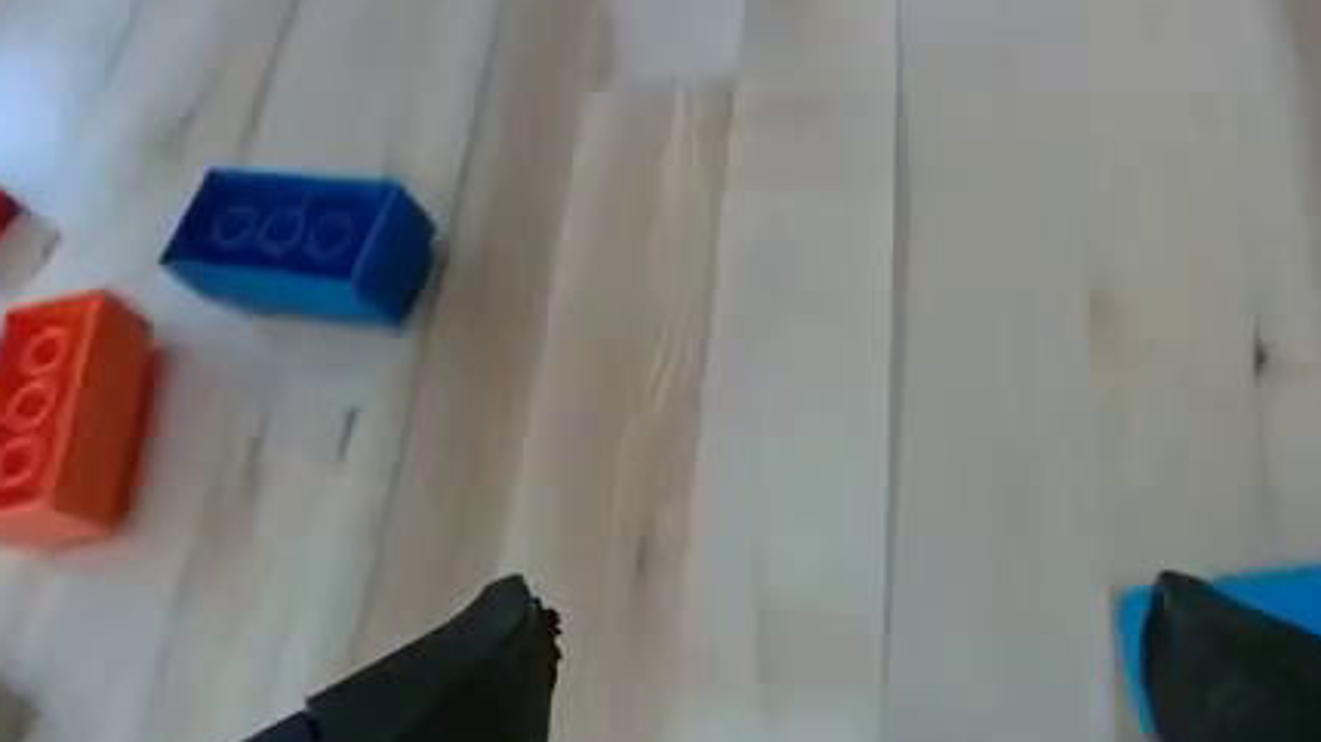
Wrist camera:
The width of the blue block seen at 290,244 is 1.4 in.
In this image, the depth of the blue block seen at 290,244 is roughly 10.0 in.
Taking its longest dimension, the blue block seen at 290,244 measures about 2.8 in.
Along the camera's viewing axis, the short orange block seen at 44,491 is 9.6 in out.
